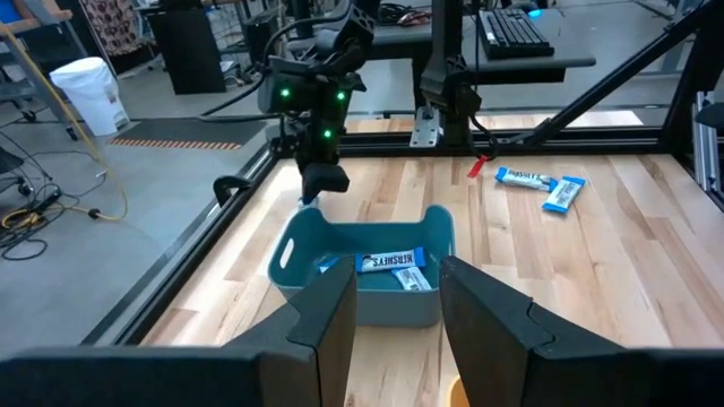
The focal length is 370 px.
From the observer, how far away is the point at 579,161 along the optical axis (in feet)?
2.07

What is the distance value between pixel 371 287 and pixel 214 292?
0.22 metres

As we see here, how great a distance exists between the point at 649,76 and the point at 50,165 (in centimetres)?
496.7

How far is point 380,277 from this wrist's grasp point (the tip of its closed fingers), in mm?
369

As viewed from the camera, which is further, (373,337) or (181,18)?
(181,18)

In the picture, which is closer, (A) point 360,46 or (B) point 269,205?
(A) point 360,46

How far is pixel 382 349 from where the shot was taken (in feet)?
1.29

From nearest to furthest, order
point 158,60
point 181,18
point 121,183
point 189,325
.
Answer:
point 189,325 < point 121,183 < point 181,18 < point 158,60

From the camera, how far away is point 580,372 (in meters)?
0.05

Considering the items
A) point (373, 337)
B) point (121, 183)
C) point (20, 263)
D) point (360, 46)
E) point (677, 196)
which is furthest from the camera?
point (121, 183)

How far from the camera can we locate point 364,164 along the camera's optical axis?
2.357 feet

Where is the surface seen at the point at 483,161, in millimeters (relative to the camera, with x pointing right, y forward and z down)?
(212, 656, -82)

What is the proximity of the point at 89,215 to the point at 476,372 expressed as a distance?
2900mm

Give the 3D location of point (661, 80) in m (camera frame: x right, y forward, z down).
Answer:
(2.270, 2.778, -0.966)

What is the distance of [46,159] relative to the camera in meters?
3.17

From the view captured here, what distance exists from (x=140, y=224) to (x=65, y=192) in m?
0.98

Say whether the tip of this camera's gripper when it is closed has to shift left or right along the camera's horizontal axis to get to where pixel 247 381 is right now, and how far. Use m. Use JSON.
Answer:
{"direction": "left", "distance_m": 0.022}

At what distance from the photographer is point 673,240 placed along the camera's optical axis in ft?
1.51

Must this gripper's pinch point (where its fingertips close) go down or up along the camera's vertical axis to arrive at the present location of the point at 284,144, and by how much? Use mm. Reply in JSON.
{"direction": "up", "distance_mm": 109}

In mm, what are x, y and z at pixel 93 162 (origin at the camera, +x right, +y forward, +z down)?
(-2259, 3013, -370)

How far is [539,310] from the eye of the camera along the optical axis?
0.234 feet

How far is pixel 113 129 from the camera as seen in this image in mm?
3523

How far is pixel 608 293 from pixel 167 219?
90.38 inches

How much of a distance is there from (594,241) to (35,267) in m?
2.63

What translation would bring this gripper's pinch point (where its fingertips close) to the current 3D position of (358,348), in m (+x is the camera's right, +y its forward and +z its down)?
(-0.018, 0.290, 0.136)

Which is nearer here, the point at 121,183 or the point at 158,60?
the point at 121,183

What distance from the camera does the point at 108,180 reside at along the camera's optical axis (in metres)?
2.72
